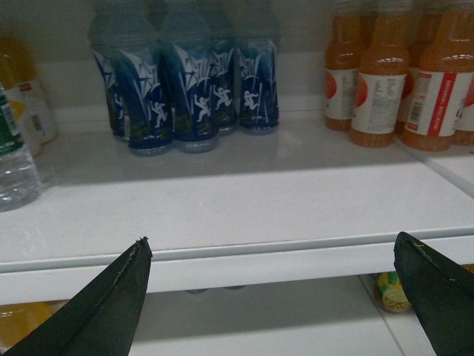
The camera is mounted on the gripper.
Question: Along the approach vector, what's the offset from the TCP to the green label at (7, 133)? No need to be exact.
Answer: 0.21 meters

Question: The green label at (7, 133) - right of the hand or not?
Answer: No

